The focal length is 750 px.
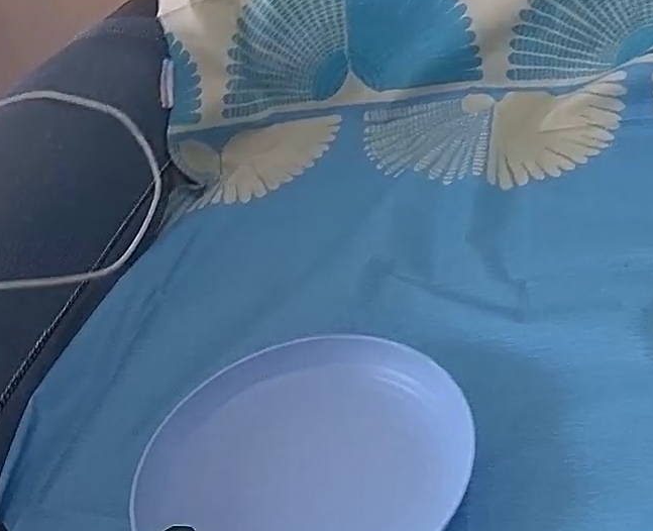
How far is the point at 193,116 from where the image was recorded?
750 mm

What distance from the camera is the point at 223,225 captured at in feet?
2.19

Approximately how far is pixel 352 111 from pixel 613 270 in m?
0.36

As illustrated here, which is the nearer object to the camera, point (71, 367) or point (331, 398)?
point (331, 398)

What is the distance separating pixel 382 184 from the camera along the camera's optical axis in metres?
0.65

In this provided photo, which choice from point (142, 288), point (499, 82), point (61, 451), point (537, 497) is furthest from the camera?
point (499, 82)

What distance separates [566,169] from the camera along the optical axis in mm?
584

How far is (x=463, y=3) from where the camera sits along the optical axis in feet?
2.19

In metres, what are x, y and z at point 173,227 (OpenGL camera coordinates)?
(-0.141, 0.036, -0.684)

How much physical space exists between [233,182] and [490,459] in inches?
17.02

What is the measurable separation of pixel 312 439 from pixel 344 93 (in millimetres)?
421

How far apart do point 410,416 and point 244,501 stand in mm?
104

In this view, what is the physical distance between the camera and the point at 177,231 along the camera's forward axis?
67.7 cm

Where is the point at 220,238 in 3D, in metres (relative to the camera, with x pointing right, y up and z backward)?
(-0.092, 0.024, -0.652)

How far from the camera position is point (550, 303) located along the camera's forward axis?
18.23 inches

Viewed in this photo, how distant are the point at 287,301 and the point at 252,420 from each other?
0.377 feet

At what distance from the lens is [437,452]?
1.256ft

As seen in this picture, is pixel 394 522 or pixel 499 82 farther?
pixel 499 82

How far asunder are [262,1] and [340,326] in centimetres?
37.4

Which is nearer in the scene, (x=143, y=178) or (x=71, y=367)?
(x=71, y=367)

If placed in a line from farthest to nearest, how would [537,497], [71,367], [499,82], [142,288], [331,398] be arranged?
[499,82] → [142,288] → [71,367] → [331,398] → [537,497]

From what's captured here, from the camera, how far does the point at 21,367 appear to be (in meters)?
0.53

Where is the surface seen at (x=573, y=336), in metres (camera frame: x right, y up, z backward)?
(0.147, -0.041, -0.434)
